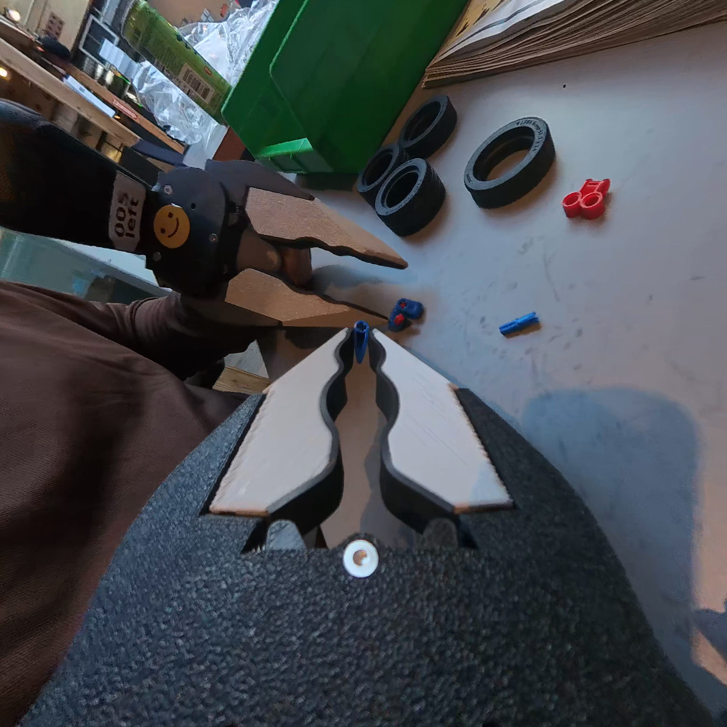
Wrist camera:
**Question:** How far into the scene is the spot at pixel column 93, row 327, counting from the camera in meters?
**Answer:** 0.329 m

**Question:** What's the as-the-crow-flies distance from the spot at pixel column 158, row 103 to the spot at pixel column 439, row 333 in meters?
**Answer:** 0.796 m

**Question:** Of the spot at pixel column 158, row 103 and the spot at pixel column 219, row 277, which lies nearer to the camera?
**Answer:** the spot at pixel column 219, row 277

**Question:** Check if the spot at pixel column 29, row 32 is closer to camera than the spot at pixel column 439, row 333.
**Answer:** no

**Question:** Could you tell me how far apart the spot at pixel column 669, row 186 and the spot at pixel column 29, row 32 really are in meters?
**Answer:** 7.878 m

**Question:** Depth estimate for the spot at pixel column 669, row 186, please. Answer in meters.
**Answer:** 0.116 m

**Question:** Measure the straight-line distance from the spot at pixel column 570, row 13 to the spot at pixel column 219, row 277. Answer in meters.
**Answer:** 0.232 m

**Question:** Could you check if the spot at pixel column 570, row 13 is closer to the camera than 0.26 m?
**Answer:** yes

